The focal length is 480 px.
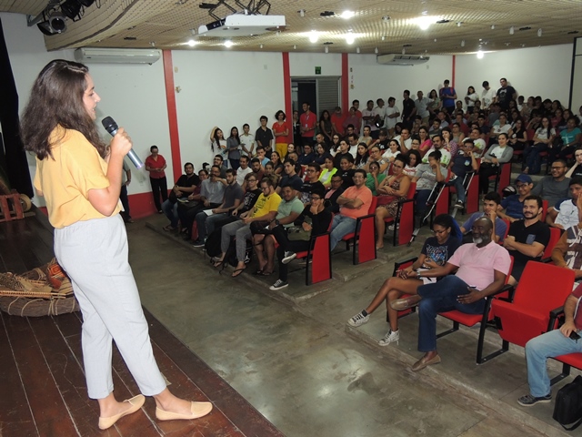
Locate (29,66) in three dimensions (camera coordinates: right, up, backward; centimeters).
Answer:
(-456, 264, -835)

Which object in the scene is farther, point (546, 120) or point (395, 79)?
point (395, 79)

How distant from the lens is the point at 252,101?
11.0 m

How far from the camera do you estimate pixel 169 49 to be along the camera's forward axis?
9.80 metres

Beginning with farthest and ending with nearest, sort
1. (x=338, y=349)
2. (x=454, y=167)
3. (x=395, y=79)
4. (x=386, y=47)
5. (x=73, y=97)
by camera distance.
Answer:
(x=395, y=79)
(x=386, y=47)
(x=454, y=167)
(x=338, y=349)
(x=73, y=97)

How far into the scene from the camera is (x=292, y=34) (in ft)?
27.0

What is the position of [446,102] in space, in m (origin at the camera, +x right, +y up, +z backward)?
(4.47, 3.32, -13.74)

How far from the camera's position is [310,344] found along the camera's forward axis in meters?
4.52

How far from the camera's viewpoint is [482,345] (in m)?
3.66

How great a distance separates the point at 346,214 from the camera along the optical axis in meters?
6.08

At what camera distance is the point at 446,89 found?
13695mm

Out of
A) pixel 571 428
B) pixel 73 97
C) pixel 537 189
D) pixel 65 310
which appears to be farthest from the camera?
pixel 537 189

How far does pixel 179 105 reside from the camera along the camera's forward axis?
400 inches

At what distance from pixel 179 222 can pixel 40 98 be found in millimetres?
6742

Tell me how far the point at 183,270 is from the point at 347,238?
2448 mm

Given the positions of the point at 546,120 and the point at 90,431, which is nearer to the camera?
the point at 90,431

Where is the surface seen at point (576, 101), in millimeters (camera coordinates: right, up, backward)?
(6231, 2554, -10477)

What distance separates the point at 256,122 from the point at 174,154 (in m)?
2.16

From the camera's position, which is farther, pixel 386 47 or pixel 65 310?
pixel 386 47

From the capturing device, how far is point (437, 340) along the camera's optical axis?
13.5ft

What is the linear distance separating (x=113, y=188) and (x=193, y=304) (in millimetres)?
4134

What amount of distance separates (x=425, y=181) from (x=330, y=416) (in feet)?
13.8

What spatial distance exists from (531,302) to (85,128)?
3297 millimetres
